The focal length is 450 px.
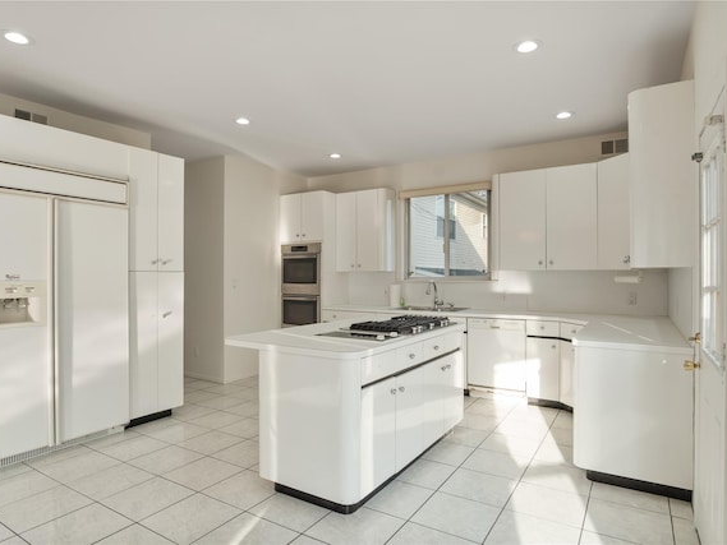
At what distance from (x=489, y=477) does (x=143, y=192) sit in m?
3.37

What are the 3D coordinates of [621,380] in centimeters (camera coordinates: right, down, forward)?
(149, 63, 265)

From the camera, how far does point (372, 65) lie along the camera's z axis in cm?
298

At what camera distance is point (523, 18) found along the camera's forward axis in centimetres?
245

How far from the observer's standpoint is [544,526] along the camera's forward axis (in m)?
2.28

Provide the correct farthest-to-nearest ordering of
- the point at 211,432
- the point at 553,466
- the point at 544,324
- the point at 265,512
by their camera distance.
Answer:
the point at 544,324
the point at 211,432
the point at 553,466
the point at 265,512

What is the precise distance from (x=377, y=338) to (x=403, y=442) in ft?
2.11

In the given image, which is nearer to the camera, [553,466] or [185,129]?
[553,466]

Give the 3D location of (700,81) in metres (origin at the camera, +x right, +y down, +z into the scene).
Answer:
(1.59, -0.91, 2.18)

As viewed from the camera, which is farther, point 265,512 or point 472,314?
point 472,314

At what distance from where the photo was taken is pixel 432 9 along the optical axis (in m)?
2.35

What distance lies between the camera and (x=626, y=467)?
265cm

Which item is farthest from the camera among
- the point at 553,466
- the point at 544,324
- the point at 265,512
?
the point at 544,324

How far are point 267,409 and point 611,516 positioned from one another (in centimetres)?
191

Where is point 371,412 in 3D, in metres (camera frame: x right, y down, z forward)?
(0.04, 0.75, 2.40)

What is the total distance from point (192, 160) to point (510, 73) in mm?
3742

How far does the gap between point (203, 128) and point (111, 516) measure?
320cm

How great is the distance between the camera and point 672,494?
8.45ft

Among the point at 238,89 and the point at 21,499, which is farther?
the point at 238,89

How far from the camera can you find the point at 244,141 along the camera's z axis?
15.1 feet

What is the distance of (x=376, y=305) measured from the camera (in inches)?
227

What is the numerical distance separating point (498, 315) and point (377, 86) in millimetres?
2466

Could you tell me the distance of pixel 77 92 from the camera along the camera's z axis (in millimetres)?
3302
